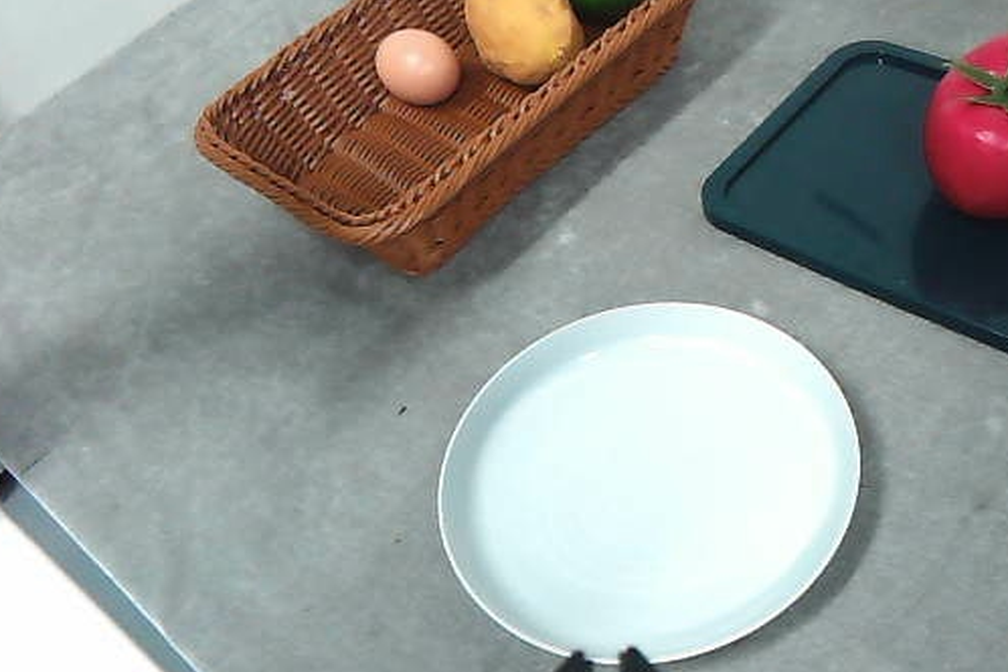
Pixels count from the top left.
Prompt: How far back from the lens is the potato located at <521, 23>? No need to be exact.
Response: 21 in from the camera.

Prompt: I need the actual distance from the egg located at <417, 63> to the plate located at <547, 411>, not the on-screen one. No need to be exact.
Response: Estimated: 10 in.

Prompt: which one closer to camera, the wicker basket located at <373, 160> or the plate located at <547, 411>?
Response: The nearer one is the plate.

Prompt: How much jaw opening does the egg located at <417, 63> require? No need to be exact.
Response: Somewhere near 2 in.

Prompt: Q: distance between the wicker basket located at <373, 160> and the potato located at <521, 23>? No need to be exact.
Response: They're about 5 in apart.

